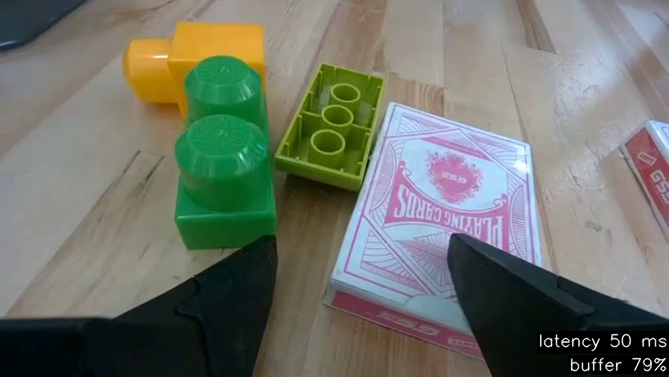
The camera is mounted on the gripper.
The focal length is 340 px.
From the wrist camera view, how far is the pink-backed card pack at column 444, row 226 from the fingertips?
The pink-backed card pack at column 444, row 226 is located 2.7 cm from the end effector's fingertips.

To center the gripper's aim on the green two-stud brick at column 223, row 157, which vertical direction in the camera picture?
Judging by the wrist camera, the tool tip reaches alignment with the green two-stud brick at column 223, row 157 by moving up.

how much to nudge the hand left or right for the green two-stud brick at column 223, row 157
The lateral shift required before the jaws line up with the green two-stud brick at column 223, row 157 is 4.2 cm left.

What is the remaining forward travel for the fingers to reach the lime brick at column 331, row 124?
In the gripper's forward direction, the gap from the tips to the lime brick at column 331, row 124 measures 3.2 cm.

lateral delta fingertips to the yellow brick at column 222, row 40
The sideways correction needed to align the end effector with the yellow brick at column 222, row 40 is 5.5 cm left.

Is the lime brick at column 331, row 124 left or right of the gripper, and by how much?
To line the gripper up with the lime brick at column 331, row 124, it needs to move 1.2 cm left.

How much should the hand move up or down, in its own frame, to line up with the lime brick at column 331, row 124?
Aligning the fingers with the lime brick at column 331, row 124, as seen in the wrist camera, takes a vertical move of 3.6 cm up.

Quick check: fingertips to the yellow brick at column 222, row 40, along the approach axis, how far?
The approach depth from the fingertips to the yellow brick at column 222, row 40 is about 4.8 cm.

